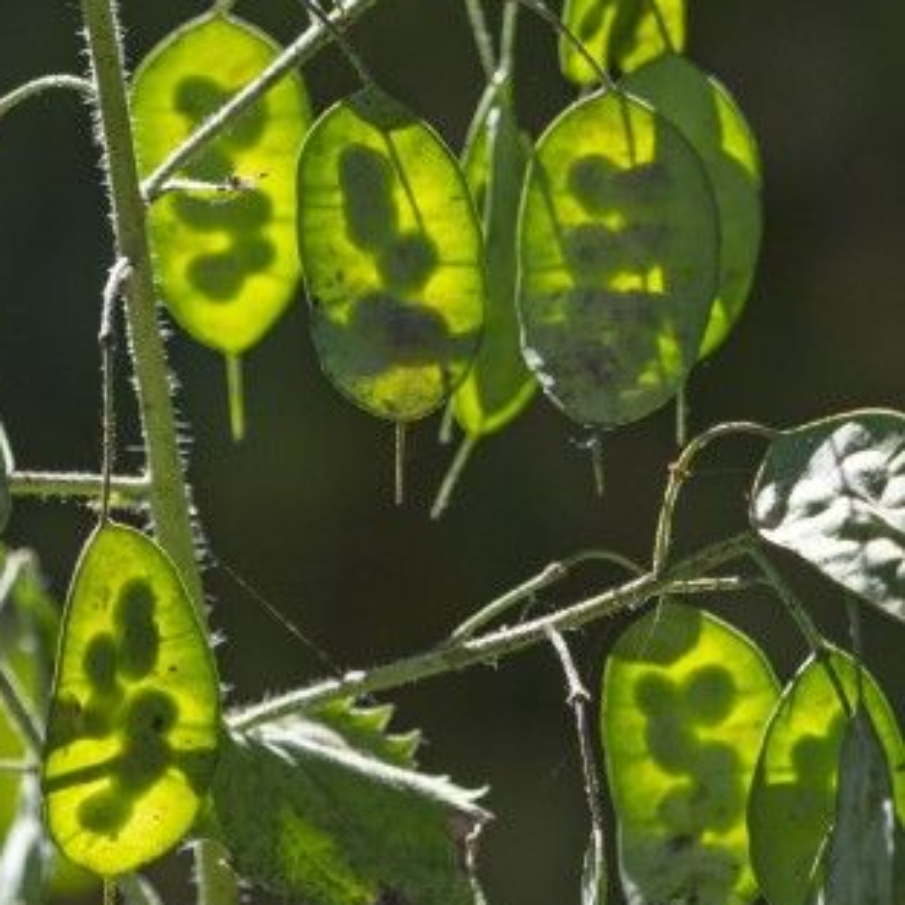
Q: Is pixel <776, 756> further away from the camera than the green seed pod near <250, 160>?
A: No
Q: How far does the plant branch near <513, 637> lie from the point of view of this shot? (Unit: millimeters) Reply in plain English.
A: 544mm or so.
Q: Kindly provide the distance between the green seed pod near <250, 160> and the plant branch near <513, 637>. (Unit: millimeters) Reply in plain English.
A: Close to 94mm.
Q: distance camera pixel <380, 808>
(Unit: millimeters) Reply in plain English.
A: Pixel <380, 808> sits about 557mm away.
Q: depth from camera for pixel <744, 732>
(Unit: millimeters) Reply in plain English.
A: Estimated at 552mm.
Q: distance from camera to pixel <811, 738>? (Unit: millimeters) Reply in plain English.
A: Somewhere near 535mm.
